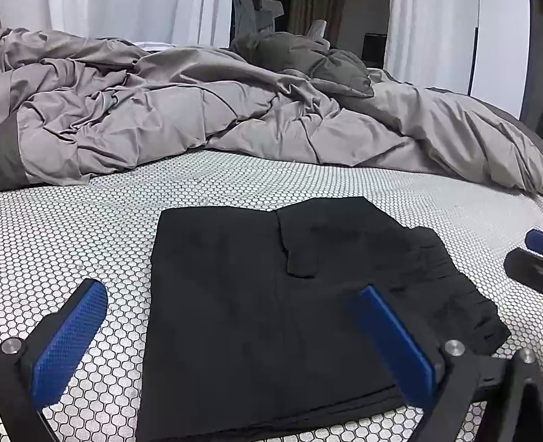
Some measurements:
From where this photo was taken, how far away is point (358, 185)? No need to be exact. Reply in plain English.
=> Its depth is about 0.60 m.
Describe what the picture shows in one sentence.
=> A black garment lies partly folded on a bed with a white, honeycomb-patterned sheet, with a crumpled grey duvet behind it and black gripper fingers with blue pads in the foreground.
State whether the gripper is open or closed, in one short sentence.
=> The gripper is open.
